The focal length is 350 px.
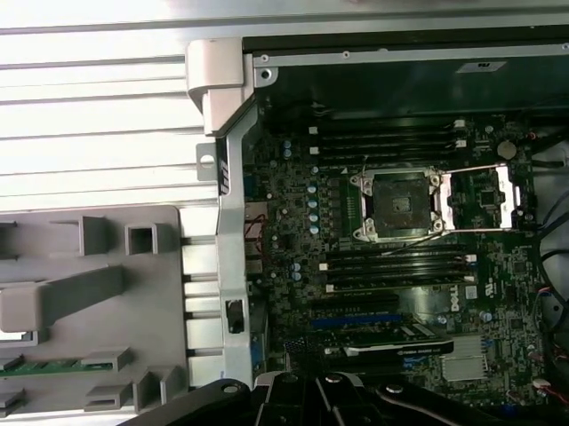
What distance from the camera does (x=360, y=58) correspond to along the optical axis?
0.213 meters

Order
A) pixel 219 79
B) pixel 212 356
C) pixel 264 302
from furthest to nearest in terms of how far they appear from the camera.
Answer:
1. pixel 212 356
2. pixel 264 302
3. pixel 219 79

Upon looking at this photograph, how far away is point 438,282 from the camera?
0.352m

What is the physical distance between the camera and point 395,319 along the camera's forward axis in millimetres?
349

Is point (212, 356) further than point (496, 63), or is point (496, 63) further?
point (212, 356)

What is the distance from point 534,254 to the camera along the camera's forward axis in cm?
36.1

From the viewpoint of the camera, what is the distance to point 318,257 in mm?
358

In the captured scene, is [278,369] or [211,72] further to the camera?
[278,369]

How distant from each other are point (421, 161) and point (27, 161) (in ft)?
1.376

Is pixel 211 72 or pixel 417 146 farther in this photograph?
pixel 417 146

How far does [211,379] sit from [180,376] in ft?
0.103

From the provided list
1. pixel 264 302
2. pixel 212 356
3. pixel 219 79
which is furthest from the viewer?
pixel 212 356

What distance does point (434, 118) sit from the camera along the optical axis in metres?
0.362

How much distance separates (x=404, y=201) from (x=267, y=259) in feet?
0.497

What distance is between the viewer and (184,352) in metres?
0.369

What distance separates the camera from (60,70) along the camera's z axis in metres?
0.380

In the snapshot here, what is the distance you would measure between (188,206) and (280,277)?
12.4cm

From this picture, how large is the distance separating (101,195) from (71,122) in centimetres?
8.7

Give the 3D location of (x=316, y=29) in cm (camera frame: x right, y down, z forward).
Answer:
(3.7, -20.7, 38.7)

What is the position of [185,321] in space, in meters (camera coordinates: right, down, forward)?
(-0.103, 0.112, 0.373)

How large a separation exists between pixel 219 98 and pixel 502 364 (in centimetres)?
37.8

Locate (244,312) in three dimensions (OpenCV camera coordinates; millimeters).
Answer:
(-22, 57, 209)

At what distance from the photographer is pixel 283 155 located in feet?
1.179
